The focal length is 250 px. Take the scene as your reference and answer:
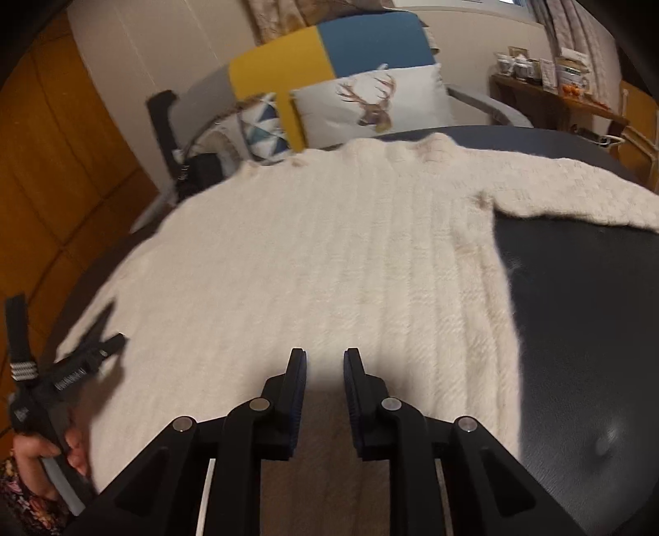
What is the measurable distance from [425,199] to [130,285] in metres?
0.390

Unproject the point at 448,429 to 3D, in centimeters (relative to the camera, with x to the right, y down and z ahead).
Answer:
(4.0, 4.6, 6.6)

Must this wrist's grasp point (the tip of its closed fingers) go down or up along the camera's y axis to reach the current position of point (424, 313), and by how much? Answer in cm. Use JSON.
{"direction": "up", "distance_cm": 2.2}

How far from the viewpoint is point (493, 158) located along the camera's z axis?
0.216 m

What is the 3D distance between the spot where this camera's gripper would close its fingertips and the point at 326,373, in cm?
1.3

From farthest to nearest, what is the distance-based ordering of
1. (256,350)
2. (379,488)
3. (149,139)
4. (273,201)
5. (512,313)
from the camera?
1. (149,139)
2. (273,201)
3. (256,350)
4. (512,313)
5. (379,488)

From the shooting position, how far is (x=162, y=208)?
81.1 cm

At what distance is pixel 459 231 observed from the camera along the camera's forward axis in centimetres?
16.8

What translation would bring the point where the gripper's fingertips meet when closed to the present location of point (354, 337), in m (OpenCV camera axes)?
(0.016, -0.008, 0.017)

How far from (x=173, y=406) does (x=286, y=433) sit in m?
0.136

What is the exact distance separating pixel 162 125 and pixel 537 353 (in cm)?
142.4

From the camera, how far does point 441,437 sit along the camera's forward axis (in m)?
0.064

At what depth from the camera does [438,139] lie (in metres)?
0.245

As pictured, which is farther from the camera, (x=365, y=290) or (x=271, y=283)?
(x=271, y=283)

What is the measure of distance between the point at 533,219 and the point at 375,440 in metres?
0.218

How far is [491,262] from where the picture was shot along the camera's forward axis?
0.143 m

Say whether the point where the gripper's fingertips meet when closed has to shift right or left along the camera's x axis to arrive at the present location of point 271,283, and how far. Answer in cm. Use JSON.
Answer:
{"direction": "left", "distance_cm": 4.3}

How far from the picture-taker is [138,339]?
21.2 centimetres

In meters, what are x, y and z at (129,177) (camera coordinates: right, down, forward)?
(-1.167, -0.662, 1.077)

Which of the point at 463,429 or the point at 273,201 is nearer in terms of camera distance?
the point at 463,429

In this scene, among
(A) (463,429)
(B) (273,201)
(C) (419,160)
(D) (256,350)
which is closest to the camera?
(A) (463,429)

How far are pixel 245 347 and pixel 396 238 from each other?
0.137 metres

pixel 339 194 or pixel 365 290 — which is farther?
pixel 339 194

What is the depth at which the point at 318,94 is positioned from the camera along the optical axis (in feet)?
2.073

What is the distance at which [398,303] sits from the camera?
151mm

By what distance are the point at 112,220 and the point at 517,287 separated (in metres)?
1.568

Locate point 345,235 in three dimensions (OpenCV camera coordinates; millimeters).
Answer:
(18, -44, 209)
